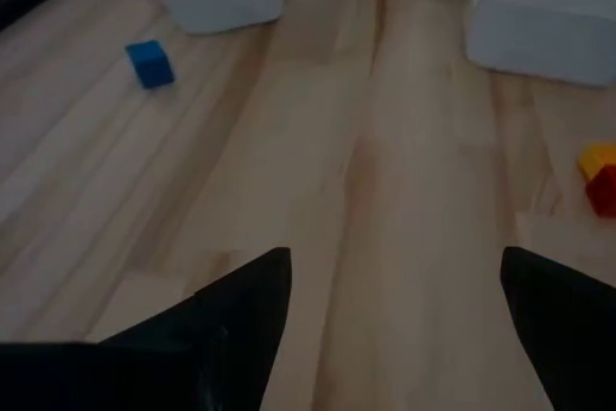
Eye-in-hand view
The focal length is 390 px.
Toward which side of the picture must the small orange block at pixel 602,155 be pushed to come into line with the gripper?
left
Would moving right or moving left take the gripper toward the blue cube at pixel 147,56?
left
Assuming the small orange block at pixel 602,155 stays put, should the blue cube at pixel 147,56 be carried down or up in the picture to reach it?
down
